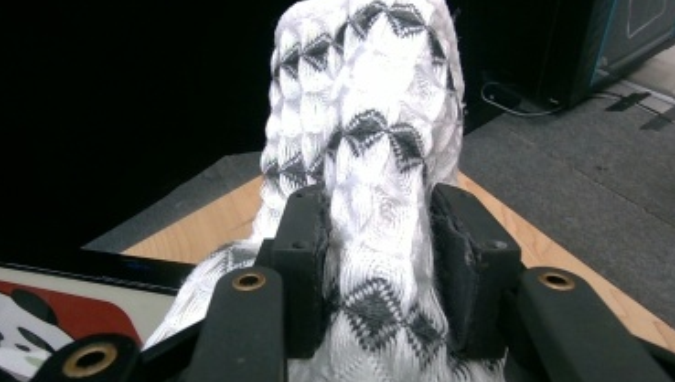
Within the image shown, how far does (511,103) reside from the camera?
1.536 meters

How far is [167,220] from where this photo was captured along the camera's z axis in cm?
132.7

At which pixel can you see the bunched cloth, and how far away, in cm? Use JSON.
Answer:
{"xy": [372, 161], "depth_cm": 8.5}

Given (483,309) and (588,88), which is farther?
(588,88)

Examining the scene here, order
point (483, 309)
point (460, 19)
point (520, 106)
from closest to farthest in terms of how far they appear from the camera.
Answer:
point (483, 309)
point (460, 19)
point (520, 106)

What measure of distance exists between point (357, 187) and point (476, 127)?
1525 millimetres

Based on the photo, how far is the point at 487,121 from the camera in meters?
1.505

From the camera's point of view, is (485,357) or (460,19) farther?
(460,19)

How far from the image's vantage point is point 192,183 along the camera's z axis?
141.8 centimetres

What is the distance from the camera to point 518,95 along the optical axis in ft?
5.064

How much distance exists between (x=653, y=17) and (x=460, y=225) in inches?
69.34

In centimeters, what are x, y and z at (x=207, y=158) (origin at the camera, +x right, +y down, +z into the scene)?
(-44.7, -11.3, 138.0)

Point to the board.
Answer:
[42,311]

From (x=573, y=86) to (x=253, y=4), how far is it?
105.3 centimetres

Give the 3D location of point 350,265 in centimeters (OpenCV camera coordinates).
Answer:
(0.3, 1.5, 7.8)

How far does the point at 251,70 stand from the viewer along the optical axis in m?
1.255

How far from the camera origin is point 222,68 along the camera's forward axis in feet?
3.980

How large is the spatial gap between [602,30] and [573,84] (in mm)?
176

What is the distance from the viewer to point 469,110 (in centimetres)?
156.4
